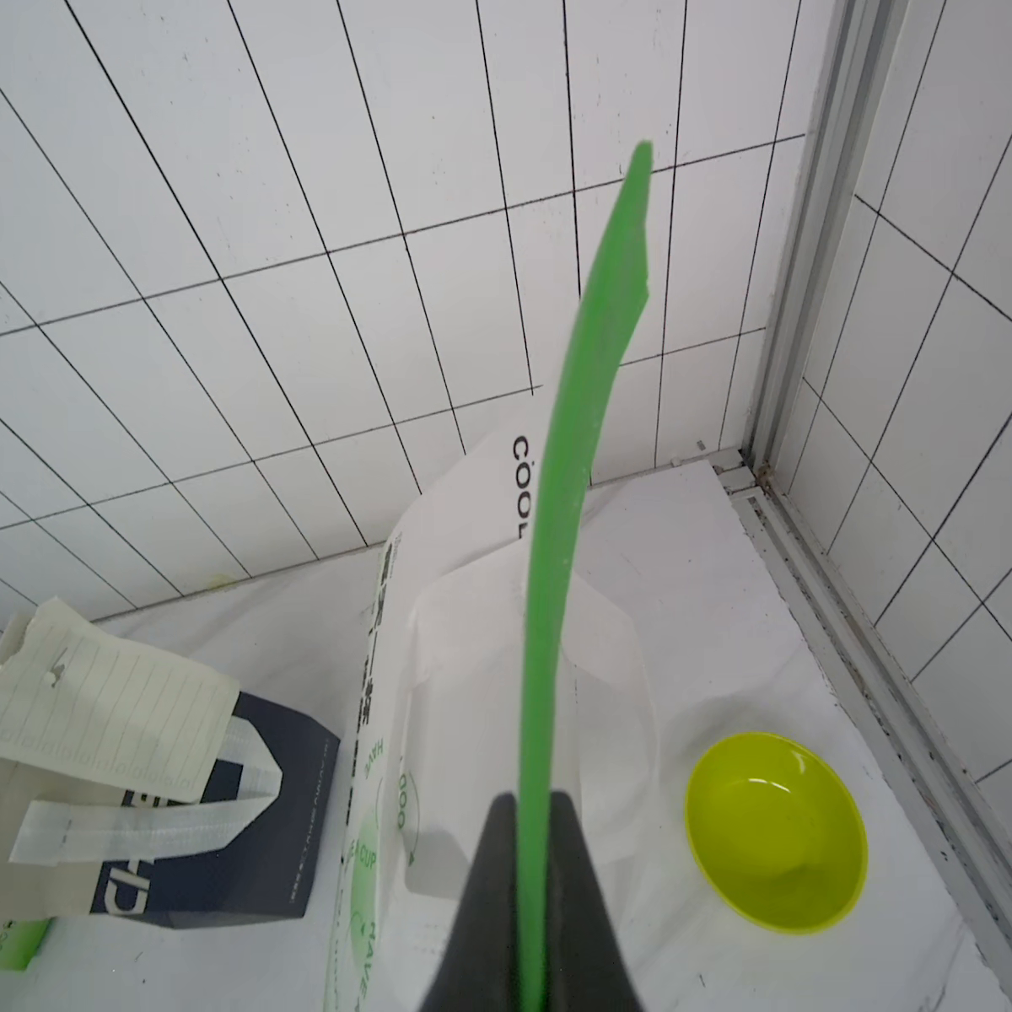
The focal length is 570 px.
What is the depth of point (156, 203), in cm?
36.6
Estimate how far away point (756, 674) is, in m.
0.487
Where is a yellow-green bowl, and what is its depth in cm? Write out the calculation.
Pixel: (775, 824)
Edges: (709, 880), (844, 785)
Size in pixels = √((844 − 709)² + (880 − 785)²) = 165 px
Actual size ≈ 11.0 cm
Depth = focal length × actual size / size in pixels = 570 × 11.0 / 165 = 38.0 cm
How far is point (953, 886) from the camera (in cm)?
40.2
